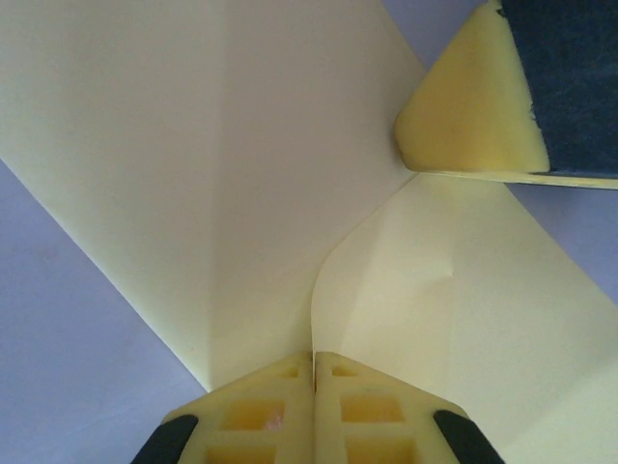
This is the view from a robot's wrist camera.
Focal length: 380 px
### Give the depth of the point at 142,51 relative to the camera. No need to be exact. Say it as you would aloud.
Eighty-eight millimetres.

### Guess how far the point at 202,154 is from the lens. No need to be exact. Say it as you would aloud.
Ninety-one millimetres.

### How much distance separates the camera from the point at 558,407? No need to be exact. Say it as you would aloud.
One hundred nineteen millimetres.

### Depth of the point at 306,184 from the viewer? No need to be exact. Say it as you would aloud.
Ninety-eight millimetres.

### Measure the point at 47,316 to the point at 142,51, straight line. No need to be exact. Say it as you would aloud.
Sixty-three millimetres.

### How distant is the point at 202,154 from the point at 558,407? No need to be exact. Say it as you would aloud.
One hundred thirty-two millimetres.

